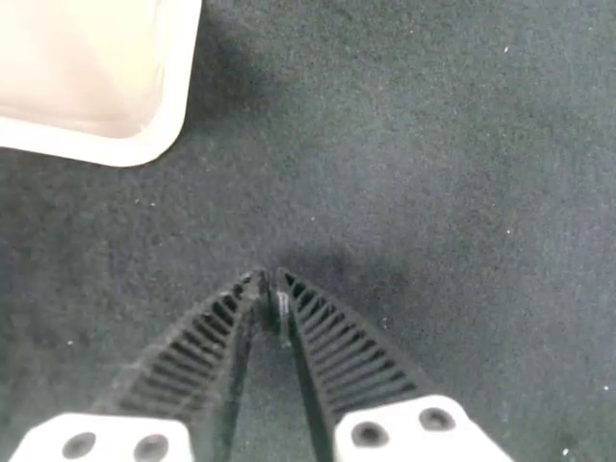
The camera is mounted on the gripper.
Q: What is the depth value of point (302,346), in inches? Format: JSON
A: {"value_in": 3.9}
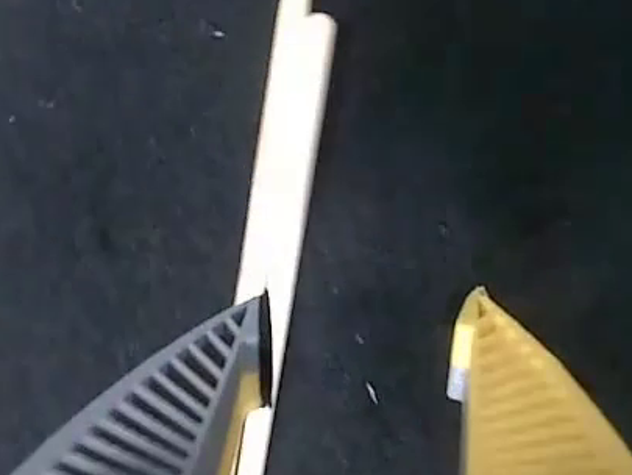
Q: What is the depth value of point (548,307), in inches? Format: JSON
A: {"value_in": 6.3}
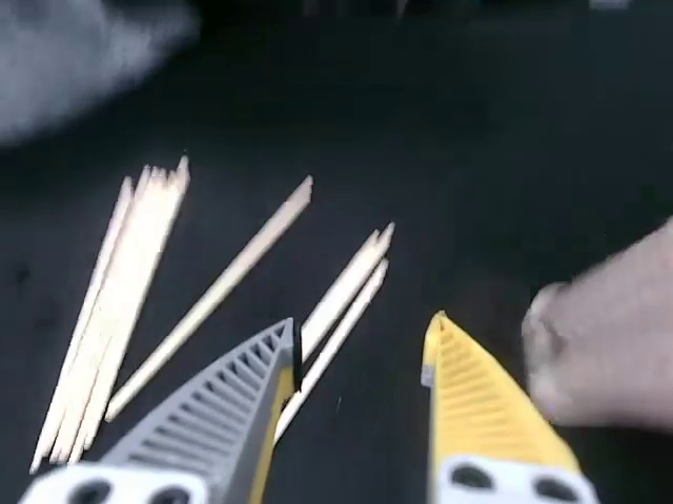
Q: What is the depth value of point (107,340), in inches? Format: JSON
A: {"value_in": 12.3}
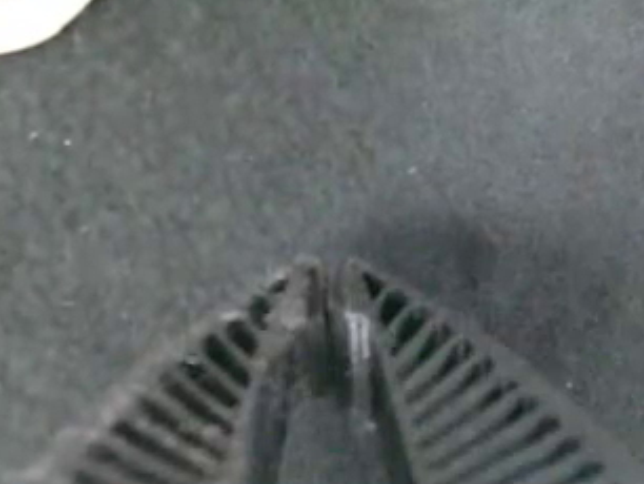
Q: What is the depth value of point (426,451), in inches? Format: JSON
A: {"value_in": 3.9}
